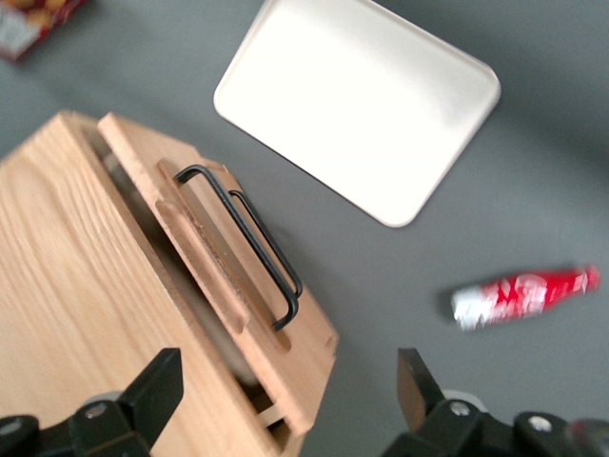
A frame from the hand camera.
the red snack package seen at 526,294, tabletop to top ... 0.040 m.
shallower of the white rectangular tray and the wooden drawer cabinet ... The wooden drawer cabinet.
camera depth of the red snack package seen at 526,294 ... 0.500 m.
